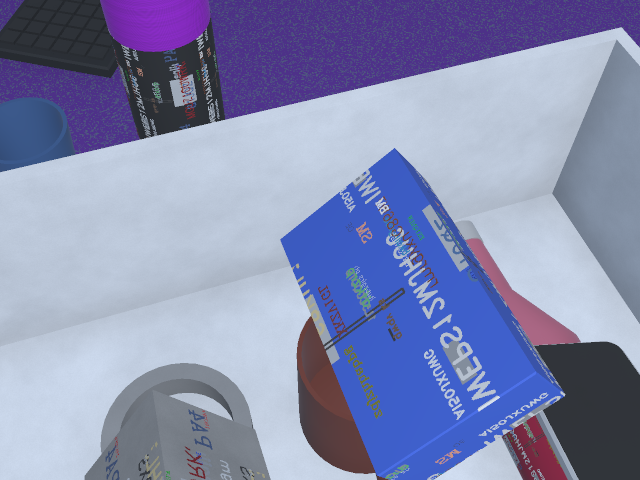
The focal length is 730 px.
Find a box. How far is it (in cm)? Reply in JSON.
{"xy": [413, 325], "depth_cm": 37.7}
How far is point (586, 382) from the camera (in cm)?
43.5
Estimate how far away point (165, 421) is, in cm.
38.8
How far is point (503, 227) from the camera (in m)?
0.61
